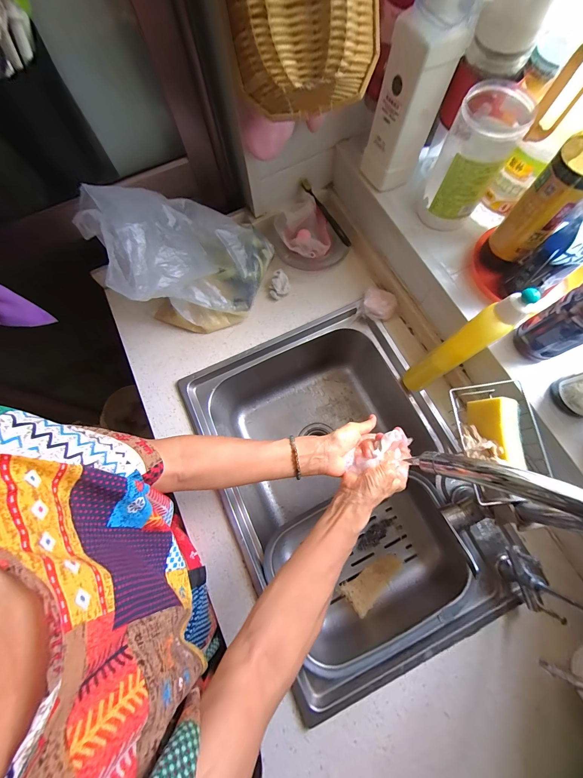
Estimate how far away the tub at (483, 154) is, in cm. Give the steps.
Opposite edges: (516, 84), (422, 222)
Real size ≈ 27.8 cm
Size in pixels = sqrt((516 - 422)^2 + (222 - 84)^2) = 167 px
Focal length ≈ 290 px
Distance = focal length * real size / size in pixels = 290 * 27.8 / 167 = 48.3 cm
